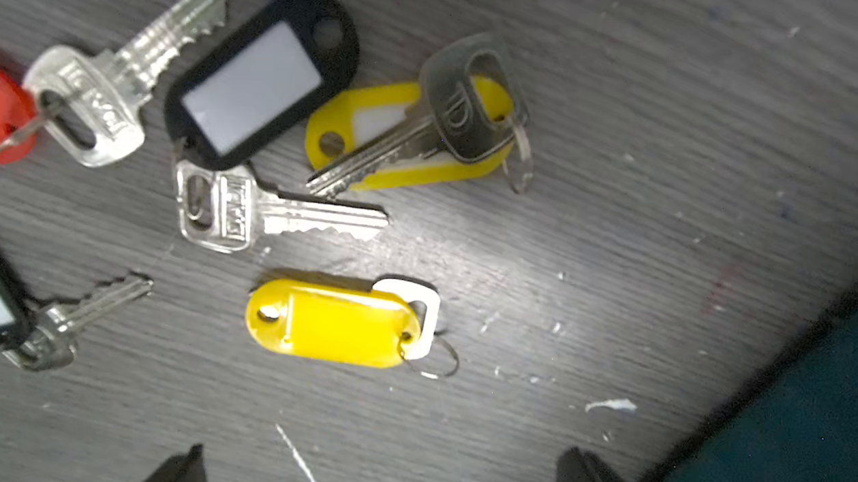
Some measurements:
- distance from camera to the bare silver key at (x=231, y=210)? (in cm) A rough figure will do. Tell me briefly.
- The camera is 11cm from the bare silver key at (x=231, y=210).
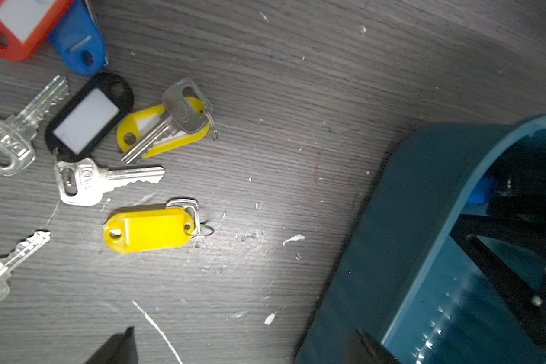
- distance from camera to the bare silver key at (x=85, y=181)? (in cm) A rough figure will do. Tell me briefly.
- The camera is 15cm from the bare silver key at (x=85, y=181).
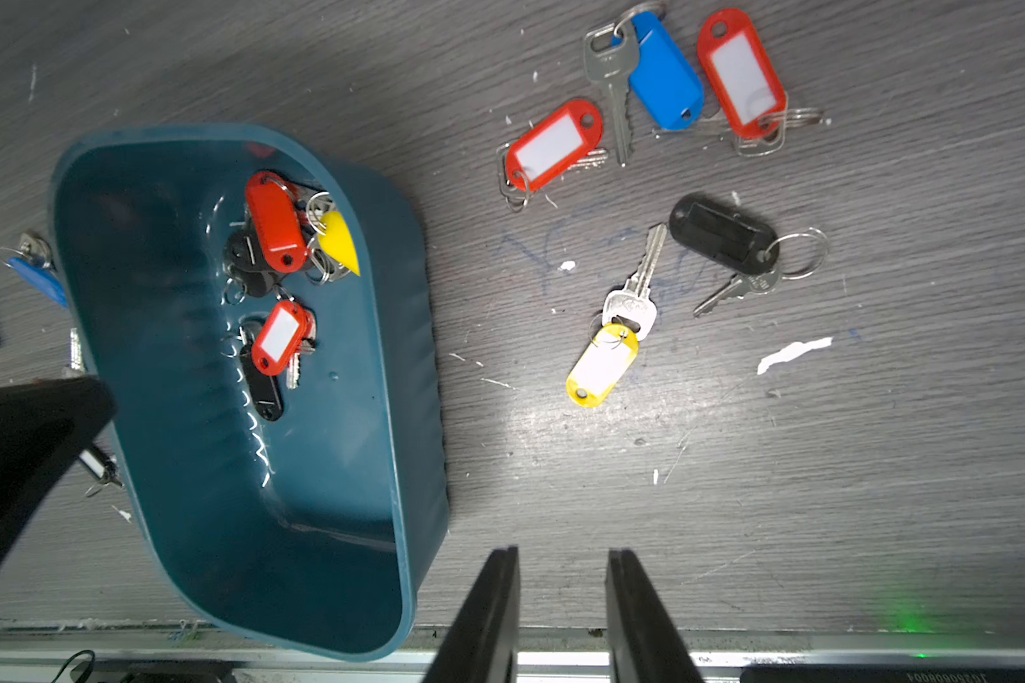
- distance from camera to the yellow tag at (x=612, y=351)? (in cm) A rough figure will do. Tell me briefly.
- The camera is 21cm from the yellow tag at (x=612, y=351).
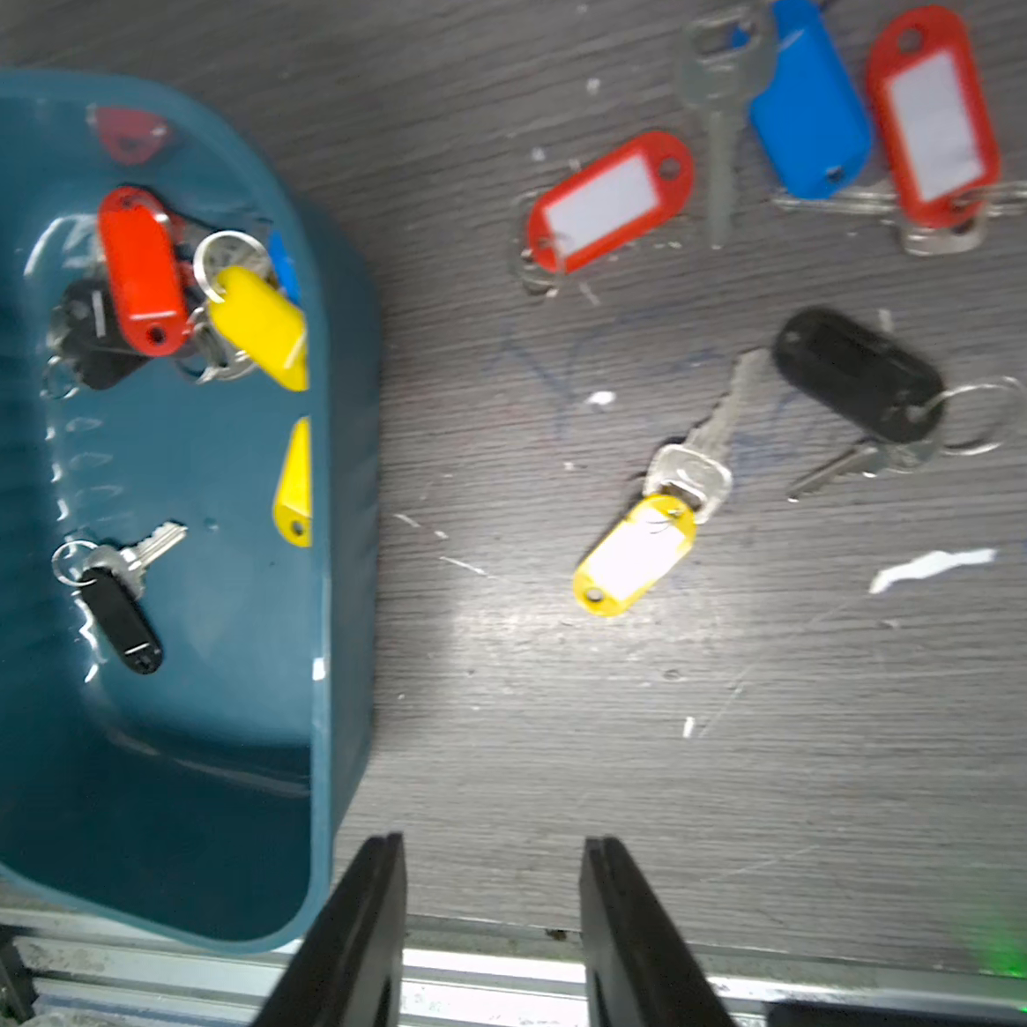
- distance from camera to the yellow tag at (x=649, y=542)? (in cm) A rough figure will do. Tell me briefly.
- The camera is 20cm from the yellow tag at (x=649, y=542).
